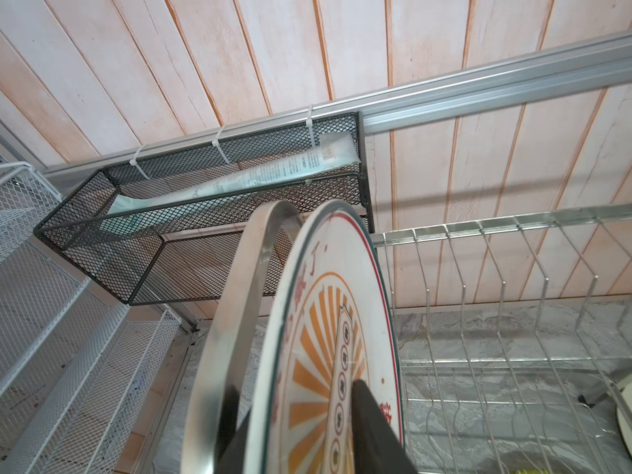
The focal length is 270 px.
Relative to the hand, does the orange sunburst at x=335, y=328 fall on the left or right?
Right
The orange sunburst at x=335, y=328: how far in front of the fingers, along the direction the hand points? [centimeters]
2.5 centimeters
